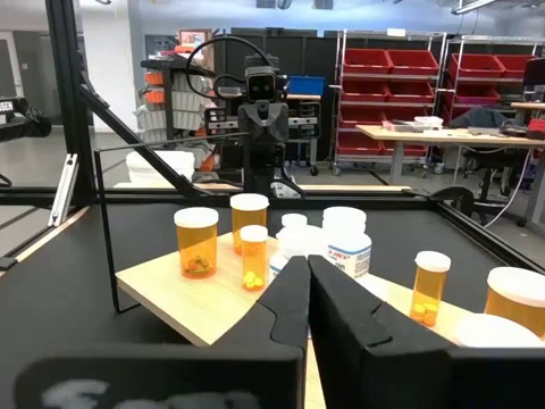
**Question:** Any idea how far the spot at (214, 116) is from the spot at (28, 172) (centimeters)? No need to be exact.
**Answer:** ~387 centimeters

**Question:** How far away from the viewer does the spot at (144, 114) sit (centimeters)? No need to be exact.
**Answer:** 273 centimeters.

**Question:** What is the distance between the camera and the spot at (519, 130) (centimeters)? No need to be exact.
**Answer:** That's 276 centimeters.

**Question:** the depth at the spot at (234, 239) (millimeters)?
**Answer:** I'd estimate 456 millimeters.

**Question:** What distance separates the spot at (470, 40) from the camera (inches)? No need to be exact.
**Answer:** About 175 inches.

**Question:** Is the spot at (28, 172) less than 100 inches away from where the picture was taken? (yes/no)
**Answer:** No.

